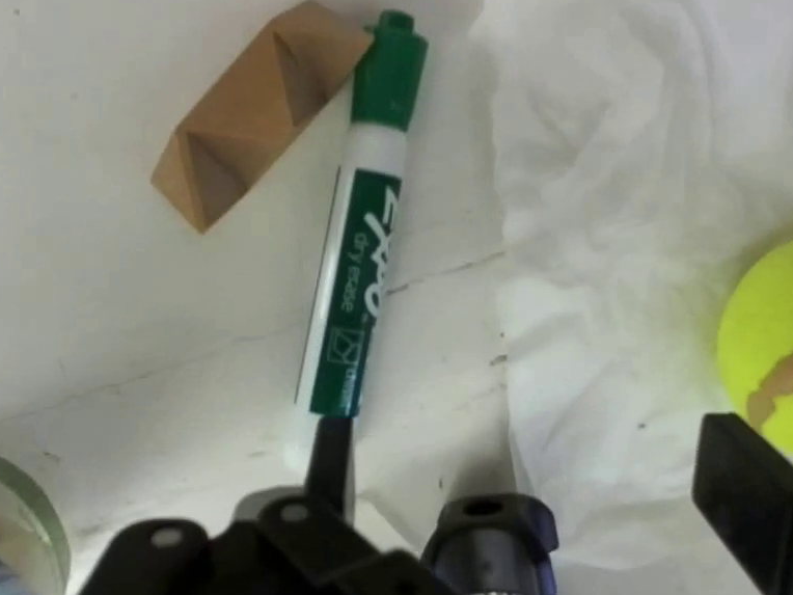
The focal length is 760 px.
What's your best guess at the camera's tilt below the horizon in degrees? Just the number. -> 80
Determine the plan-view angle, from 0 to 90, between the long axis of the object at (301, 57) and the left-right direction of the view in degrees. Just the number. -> 47
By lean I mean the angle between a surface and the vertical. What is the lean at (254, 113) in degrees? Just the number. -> 88
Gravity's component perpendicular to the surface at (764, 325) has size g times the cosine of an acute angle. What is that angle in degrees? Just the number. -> 77
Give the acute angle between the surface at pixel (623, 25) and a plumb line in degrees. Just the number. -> 85
